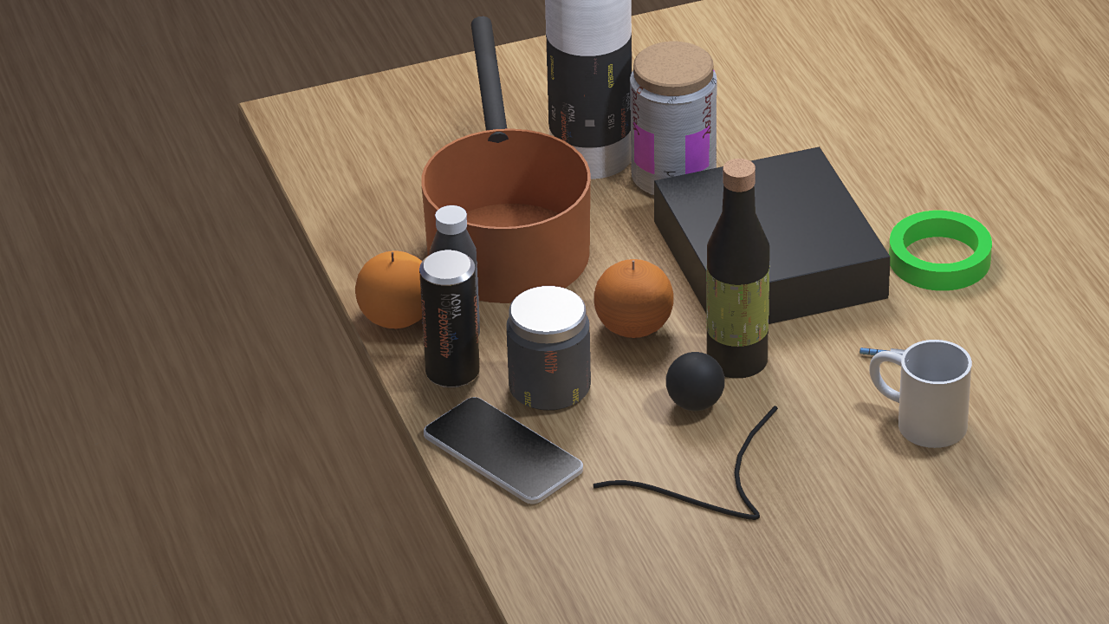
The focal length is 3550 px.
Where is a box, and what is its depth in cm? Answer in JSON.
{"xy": [796, 228], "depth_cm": 355.0}
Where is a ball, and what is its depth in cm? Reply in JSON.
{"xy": [695, 381], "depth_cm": 337.7}
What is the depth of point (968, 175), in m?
3.704
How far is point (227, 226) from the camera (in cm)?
516.2
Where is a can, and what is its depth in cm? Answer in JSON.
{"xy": [450, 318], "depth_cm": 339.3}
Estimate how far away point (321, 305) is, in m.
5.011
